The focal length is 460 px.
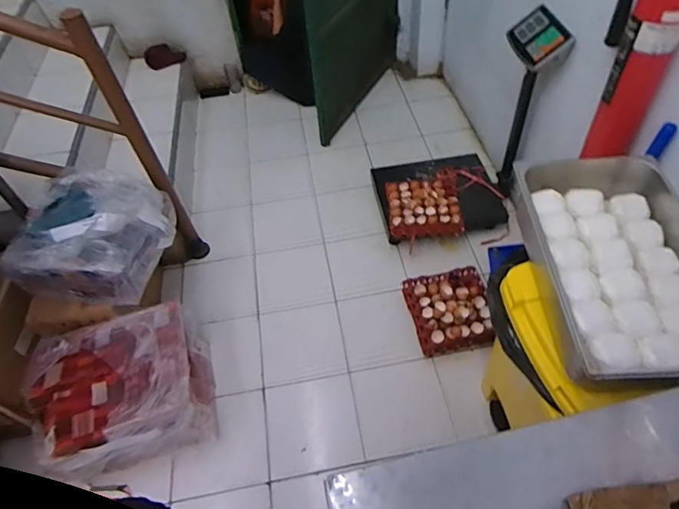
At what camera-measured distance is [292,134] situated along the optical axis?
252.4cm

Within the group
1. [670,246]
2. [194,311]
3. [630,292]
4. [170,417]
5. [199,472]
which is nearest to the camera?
[630,292]

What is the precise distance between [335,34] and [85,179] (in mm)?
1246

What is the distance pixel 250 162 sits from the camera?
2.44 metres

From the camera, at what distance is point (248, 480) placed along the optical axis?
1.42m

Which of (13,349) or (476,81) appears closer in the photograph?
(13,349)

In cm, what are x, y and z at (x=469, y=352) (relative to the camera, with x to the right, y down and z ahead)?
(45.5, 34.2, 158.6)

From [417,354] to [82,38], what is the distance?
54.66 inches

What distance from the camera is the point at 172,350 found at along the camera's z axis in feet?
4.50

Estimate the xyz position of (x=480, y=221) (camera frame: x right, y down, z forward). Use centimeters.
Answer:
(60.9, -14.5, 195.9)

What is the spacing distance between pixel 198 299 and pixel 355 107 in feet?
4.78

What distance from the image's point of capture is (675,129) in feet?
3.47

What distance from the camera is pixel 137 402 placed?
1315mm

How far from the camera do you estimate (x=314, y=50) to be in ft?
6.70

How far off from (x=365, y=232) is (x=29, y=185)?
4.298ft

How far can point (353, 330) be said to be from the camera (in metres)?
1.72

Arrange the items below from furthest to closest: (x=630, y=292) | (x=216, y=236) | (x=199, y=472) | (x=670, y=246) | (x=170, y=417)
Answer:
(x=216, y=236), (x=199, y=472), (x=170, y=417), (x=670, y=246), (x=630, y=292)

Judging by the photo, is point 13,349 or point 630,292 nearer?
point 630,292

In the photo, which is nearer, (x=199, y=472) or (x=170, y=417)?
(x=170, y=417)

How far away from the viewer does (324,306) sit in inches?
71.05

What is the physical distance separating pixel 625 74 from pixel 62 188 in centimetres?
165.2

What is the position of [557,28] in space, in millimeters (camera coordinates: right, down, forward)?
(709, -737, 1467)

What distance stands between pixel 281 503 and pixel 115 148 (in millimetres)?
1634
